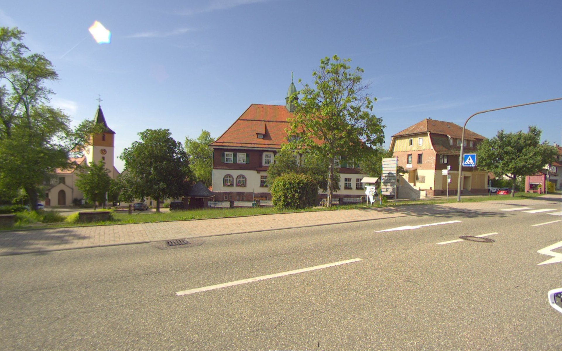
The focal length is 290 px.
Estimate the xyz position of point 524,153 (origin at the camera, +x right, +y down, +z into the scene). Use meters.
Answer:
(20.48, -1.96, 24.47)

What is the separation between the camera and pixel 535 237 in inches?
293

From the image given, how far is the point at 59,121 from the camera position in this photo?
27.6 metres

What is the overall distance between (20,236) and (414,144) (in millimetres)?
56622

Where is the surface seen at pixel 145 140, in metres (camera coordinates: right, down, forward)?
(-17.45, -4.50, 36.44)

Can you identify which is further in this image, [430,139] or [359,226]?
[430,139]

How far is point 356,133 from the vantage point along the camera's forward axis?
489 inches

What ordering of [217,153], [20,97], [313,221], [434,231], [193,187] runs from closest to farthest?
1. [434,231]
2. [313,221]
3. [20,97]
4. [193,187]
5. [217,153]

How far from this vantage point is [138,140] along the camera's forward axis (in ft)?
120

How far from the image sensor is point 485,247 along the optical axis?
6381 millimetres

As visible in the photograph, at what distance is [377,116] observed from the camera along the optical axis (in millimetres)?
13173

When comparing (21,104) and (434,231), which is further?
(21,104)

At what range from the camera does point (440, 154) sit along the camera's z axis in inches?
2004

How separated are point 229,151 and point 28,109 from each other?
25.3 m

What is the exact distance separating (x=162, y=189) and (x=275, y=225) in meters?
31.6

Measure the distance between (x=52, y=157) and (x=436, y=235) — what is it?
30242 millimetres

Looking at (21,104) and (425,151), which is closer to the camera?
(21,104)

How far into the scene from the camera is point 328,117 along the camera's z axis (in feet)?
43.6

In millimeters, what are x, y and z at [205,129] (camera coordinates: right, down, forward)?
(-17987, -10756, 67039)

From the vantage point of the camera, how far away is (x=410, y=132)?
5376 centimetres

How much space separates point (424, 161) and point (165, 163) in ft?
141

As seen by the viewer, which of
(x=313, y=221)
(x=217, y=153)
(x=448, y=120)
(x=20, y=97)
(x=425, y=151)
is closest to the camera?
(x=313, y=221)

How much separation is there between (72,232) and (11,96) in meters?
32.4
